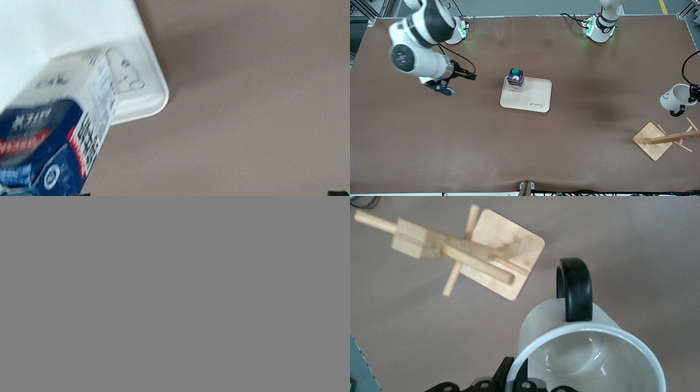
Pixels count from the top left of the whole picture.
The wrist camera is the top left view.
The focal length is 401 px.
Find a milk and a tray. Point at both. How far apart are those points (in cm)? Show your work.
Milk: at (42, 150), depth ≈ 30.5 cm
Tray: at (16, 31), depth ≈ 45.0 cm
Offset across the image ≈ 14.1 cm
Depth offset = 45.0 - 30.5 = 14.5 cm
Straight-line distance = √(offset across the image² + depth offset²) = √(14.1² + 14.5²) = 20.2 cm
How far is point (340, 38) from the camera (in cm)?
47.7
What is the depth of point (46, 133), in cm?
32.4
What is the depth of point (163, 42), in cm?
47.1
